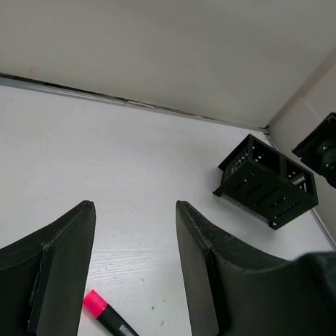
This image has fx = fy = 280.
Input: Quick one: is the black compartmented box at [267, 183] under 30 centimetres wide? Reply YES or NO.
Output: YES
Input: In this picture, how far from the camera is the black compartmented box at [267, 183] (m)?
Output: approximately 0.608 metres
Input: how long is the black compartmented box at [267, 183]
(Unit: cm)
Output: approximately 22.0 centimetres
